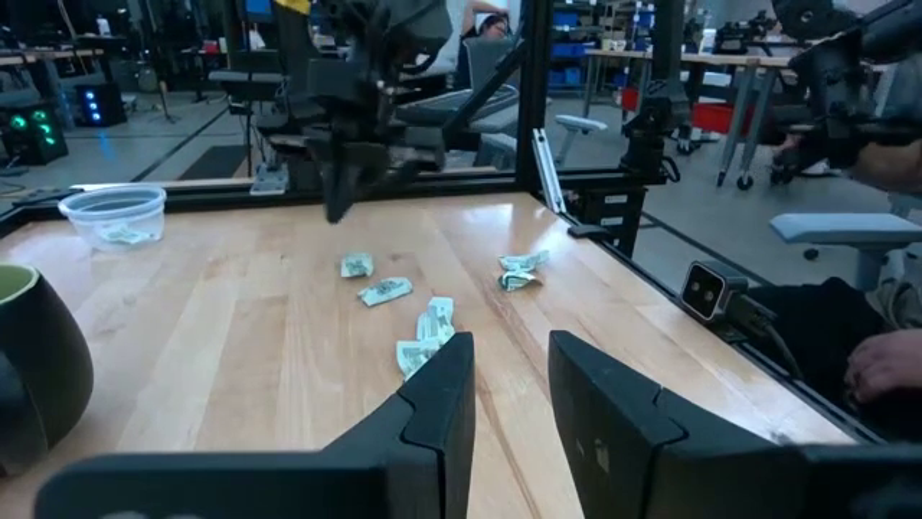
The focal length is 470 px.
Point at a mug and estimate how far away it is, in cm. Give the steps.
Pixel: (46, 362)
Endpoints: (46, 281), (46, 453)
Size in the image = 453 − 281 = 172 px
True size ≈ 9.7 cm
Distance = focal length × true size / size in the image = 470 × 9.7 / 172 = 26.5 cm
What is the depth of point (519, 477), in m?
0.277
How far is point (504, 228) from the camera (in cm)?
64.5
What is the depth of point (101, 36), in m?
4.220
